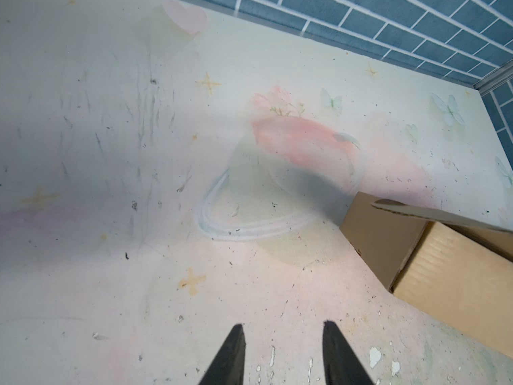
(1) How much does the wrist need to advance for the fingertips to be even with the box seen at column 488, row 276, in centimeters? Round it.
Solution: 7 centimeters more.
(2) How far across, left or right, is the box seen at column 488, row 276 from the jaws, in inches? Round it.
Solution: 6 inches to the right or so.
